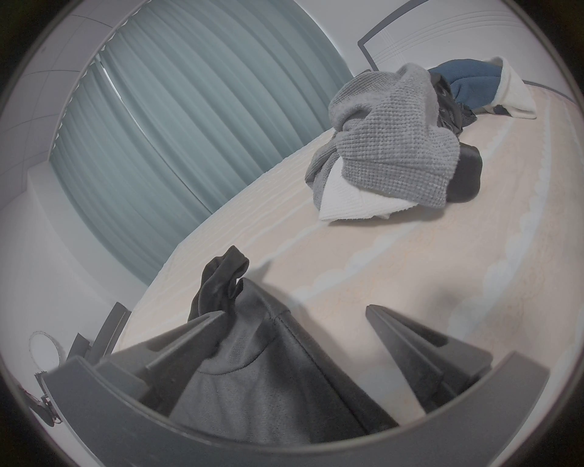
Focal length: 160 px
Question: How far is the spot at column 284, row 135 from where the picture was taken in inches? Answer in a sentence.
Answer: The depth is 43.6 inches.

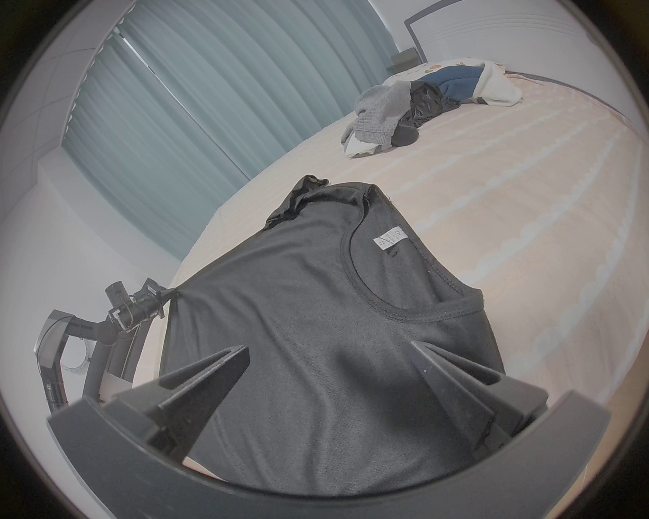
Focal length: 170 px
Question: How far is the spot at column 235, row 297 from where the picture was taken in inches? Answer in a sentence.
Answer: The depth is 10.6 inches.

